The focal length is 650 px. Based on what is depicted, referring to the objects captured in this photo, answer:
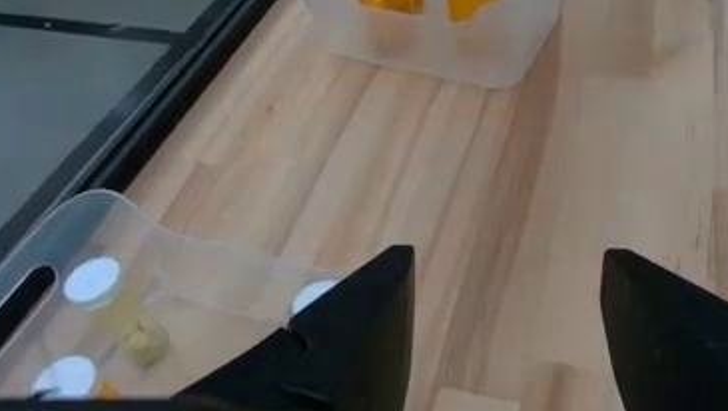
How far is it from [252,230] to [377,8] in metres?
0.184

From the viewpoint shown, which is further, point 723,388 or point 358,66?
point 358,66

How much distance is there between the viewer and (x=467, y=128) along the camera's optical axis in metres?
0.453

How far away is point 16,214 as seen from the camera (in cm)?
178.8

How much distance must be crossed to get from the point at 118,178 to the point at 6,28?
7.668 ft

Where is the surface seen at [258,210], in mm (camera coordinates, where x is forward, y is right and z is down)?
(437, -67, 3)

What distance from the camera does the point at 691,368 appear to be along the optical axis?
71 millimetres

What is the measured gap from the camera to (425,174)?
431mm

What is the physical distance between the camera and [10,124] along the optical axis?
2.052 metres

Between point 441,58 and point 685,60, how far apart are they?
18.7 cm

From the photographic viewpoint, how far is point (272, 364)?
0.228ft

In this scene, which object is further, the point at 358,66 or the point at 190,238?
the point at 358,66

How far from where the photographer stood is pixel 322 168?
1.484 ft

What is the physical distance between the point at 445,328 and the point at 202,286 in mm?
149

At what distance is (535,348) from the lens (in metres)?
0.337

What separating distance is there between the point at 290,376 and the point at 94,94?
219.9cm

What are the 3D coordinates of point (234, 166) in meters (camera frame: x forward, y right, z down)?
(0.468, -0.088, -0.028)

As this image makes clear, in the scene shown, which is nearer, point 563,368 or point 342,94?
point 563,368

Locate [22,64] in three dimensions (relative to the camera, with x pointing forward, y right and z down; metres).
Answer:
(2.263, -1.100, -0.464)

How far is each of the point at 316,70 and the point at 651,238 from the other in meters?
0.292

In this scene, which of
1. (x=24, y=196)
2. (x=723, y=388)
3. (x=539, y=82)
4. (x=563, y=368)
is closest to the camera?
(x=723, y=388)

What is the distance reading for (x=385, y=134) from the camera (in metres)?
0.464

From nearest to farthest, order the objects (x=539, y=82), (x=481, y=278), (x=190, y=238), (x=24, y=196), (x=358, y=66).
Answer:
(x=481, y=278), (x=190, y=238), (x=539, y=82), (x=358, y=66), (x=24, y=196)
